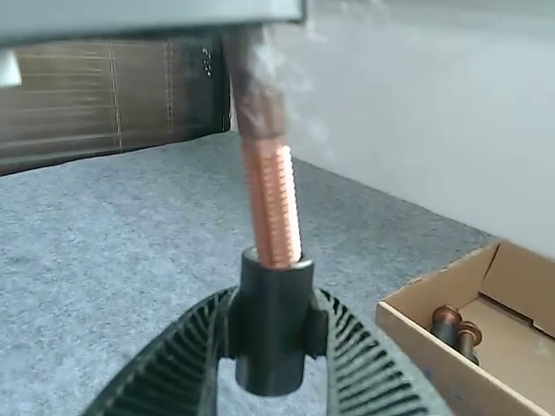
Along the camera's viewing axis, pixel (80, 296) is 36.6 cm out.
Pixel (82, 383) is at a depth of 28.6 cm.
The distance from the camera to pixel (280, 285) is 10.3 cm.
